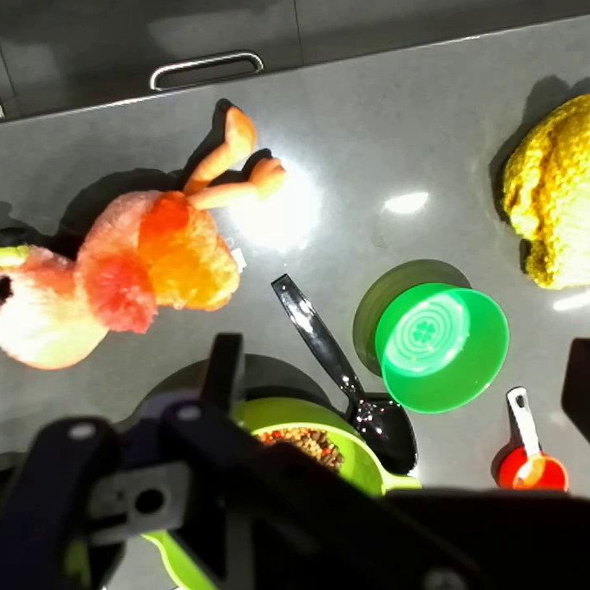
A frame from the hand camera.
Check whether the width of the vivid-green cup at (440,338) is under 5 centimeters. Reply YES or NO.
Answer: NO
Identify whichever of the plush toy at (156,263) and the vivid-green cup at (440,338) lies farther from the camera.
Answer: the vivid-green cup
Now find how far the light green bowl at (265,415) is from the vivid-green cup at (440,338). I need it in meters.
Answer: 0.191 meters
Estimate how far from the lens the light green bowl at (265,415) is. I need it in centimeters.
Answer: 47.3 centimeters
